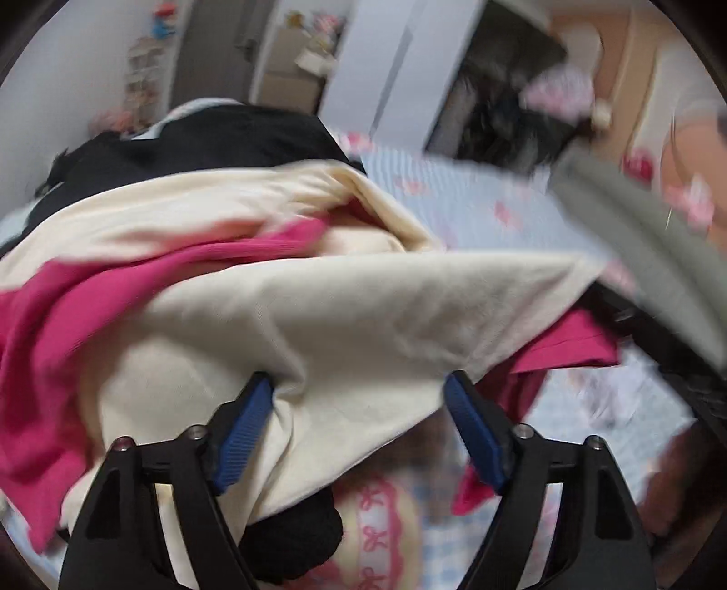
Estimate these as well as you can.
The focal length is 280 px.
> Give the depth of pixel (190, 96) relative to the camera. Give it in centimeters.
Maybe 158 cm.
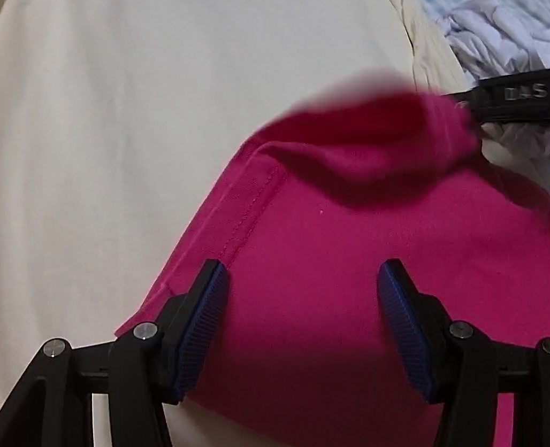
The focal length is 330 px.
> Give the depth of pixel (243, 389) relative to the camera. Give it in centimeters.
Maybe 11 cm.
